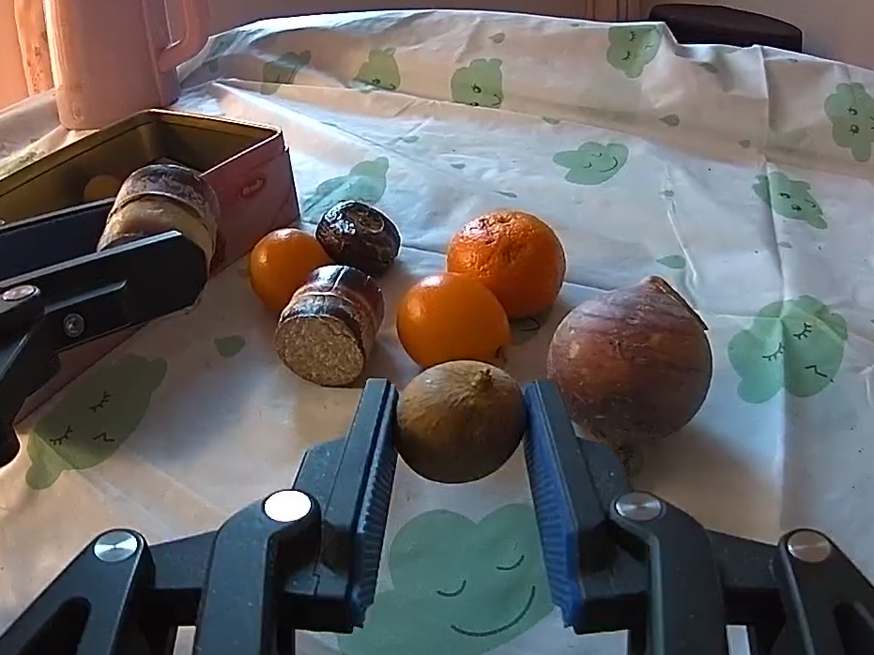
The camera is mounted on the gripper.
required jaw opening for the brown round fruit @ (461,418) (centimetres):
2.5
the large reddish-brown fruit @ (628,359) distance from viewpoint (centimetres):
14.6
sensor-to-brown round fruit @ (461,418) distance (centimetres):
10.4
